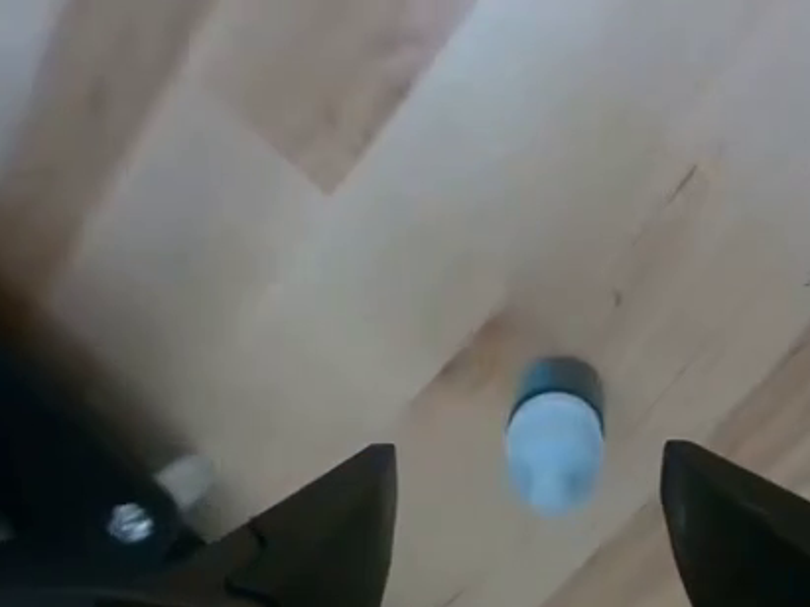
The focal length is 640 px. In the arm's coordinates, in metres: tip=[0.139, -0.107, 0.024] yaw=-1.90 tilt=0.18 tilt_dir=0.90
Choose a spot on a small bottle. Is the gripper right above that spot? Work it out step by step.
Small bottle: pixel (554, 436)
Where the gripper would land: (545, 430)
Error right in the picture: about 0.003 m
Error up in the picture: about -0.001 m
Picture right, in the arm's axes = (cos(yaw), sin(yaw)) = (cos(-1.90), sin(-1.90)) = (-0.323, -0.946)
Picture up, in the arm's axes = (-sin(yaw), cos(yaw)) = (0.946, -0.323)
Move = error right * picture right + error up * picture up = 0.003 * (-0.323, -0.946) + (-0.001) * (0.946, -0.323) = (-0.002, -0.003) m
Target = tip + move = (0.139, -0.107) + (-0.002, -0.003) = (0.137, -0.110) m
Length of the move = sqrt((-0.002)^2 + (-0.003)^2) = 0.004 m
Lined up (within 0.02 m)? 0.004 < 0.02, so yes
